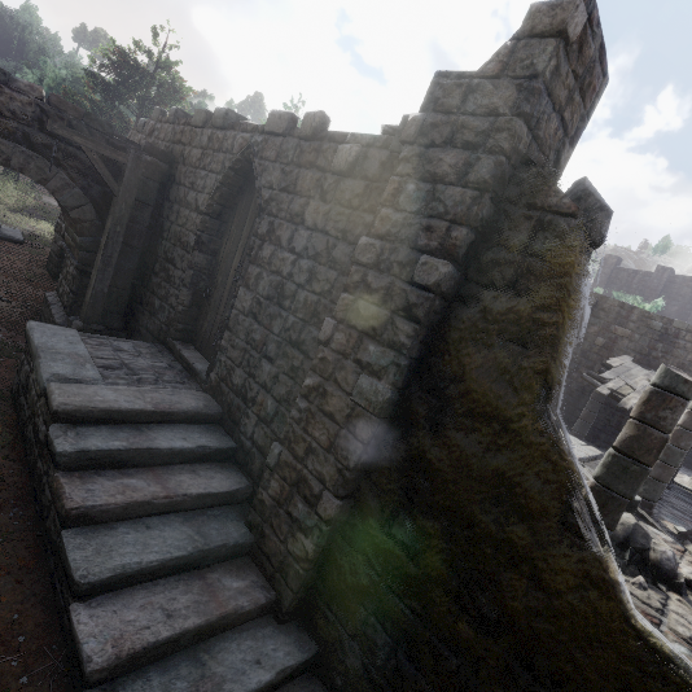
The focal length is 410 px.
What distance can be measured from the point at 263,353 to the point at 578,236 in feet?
15.1

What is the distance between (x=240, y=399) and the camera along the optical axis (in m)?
6.83

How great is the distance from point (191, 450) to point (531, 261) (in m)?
5.12

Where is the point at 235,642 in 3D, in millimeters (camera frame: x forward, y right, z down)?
(4526, -1227, 3306)

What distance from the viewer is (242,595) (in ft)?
15.9

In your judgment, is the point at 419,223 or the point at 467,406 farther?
the point at 419,223

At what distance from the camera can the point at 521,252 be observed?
3988mm

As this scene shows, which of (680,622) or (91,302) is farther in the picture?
(91,302)

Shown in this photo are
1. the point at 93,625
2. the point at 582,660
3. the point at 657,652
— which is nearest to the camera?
the point at 657,652

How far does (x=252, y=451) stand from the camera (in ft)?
20.9

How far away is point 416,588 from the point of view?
4064 millimetres

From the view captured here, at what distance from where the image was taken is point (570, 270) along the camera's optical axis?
360 centimetres

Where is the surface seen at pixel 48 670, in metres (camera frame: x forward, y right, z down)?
(3.95, -2.83, 3.10)

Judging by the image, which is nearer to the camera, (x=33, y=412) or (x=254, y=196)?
(x=33, y=412)

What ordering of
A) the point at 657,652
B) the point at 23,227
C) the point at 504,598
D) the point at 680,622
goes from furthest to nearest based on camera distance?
the point at 23,227, the point at 680,622, the point at 504,598, the point at 657,652

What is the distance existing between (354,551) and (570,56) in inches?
219

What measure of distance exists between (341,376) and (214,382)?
3.47 m

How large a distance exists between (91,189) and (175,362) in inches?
162

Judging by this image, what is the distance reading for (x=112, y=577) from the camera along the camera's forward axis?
4.19m

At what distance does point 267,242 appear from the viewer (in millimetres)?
6948

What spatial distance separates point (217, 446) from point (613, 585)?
5265 mm

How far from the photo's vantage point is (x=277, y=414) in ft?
19.9

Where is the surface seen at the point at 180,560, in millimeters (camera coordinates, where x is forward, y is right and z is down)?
(4737, -1884, 2467)
